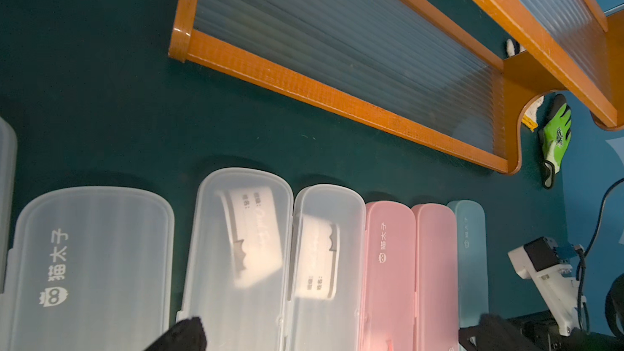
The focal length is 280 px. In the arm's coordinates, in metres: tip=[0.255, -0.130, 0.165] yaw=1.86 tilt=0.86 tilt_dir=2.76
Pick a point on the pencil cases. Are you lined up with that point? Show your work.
Pencil cases: pixel (388, 271)
Where the gripper would land if lowered vertically: (232, 256)
Offset right in the image ≈ 0.160 m
Offset up in the image ≈ -0.031 m
Image right, in the arm's axes = (cos(yaw), sin(yaw)) = (cos(1.86), sin(1.86)) = (-0.285, 0.958)
Image up, in the arm's axes = (-sin(yaw), cos(yaw)) = (-0.958, -0.285)
Move = offset right × image right + offset up × image up = 0.160 × (-0.285, 0.958) + (-0.031) × (-0.958, -0.285) = (-0.016, 0.162) m
Goal = tip + move = (0.255, -0.130) + (-0.016, 0.162) = (0.239, 0.032) m
Length of the move = √((-0.016)² + 0.162²) = 0.163 m
Lined up (within 0.02 m)? 0.163 ≥ 0.02, so no
